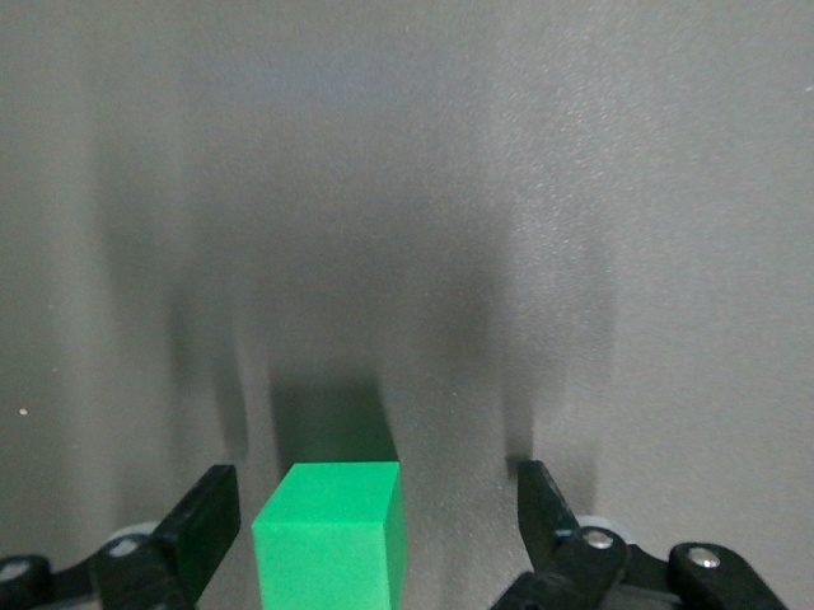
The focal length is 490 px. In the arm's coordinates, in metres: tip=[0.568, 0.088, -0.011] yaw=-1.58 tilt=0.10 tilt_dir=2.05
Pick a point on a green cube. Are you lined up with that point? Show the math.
Green cube: at (330, 533)
Going straight down, the gripper lands at: (380, 496)
Error right in the picture ≈ -0.007 m
Error up in the picture ≈ 0.011 m, ignoring height (the point only appears below the landing spot because of the viewpoint)
Picture right, in the arm's axes = (cos(yaw), sin(yaw)) = (cos(-1.58), sin(-1.58)) = (-0.009, -1.000)
Picture up, in the arm's axes = (-sin(yaw), cos(yaw)) = (1.000, -0.009)
Move = error right · picture right + error up · picture up = -0.007 · (-0.009, -1.000) + 0.011 · (1.000, -0.009) = (0.011, 0.007) m
Goal = tip + move = (0.568, 0.088) + (0.011, 0.007) = (0.579, 0.095) m
Length of the move = √(0.011² + 0.007²) = 0.013 m
Lined up (within 0.02 m)? 0.013 < 0.02, so yes
